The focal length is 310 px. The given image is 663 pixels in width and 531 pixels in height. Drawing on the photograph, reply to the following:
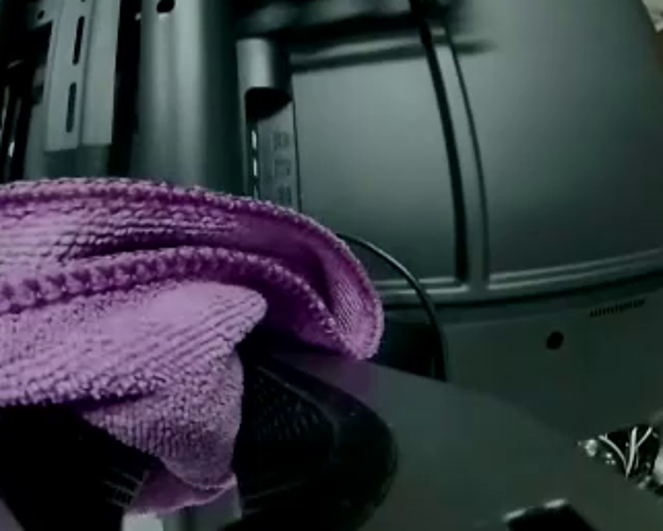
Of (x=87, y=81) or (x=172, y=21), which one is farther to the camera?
(x=87, y=81)

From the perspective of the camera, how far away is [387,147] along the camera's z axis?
0.724ft

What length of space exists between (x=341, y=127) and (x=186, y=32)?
139 mm

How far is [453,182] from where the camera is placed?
0.728 ft

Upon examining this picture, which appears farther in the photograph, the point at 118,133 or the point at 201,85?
the point at 118,133

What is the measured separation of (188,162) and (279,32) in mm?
180

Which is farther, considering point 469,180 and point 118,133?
point 469,180

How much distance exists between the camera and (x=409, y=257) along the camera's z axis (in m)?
0.225

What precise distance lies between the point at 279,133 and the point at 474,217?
149 mm

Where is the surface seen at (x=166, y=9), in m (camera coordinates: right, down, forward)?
(-0.067, -0.117, 0.096)

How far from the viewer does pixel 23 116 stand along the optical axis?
0.185 metres

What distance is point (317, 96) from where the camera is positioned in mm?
218

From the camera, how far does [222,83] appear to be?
11.4 cm

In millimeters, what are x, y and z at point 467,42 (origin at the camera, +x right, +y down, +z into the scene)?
(120, -160, 214)

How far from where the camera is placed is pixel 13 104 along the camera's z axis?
0.592ft

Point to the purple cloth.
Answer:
(104, 288)

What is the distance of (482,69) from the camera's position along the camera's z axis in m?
0.216

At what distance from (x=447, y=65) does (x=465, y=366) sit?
20.5cm
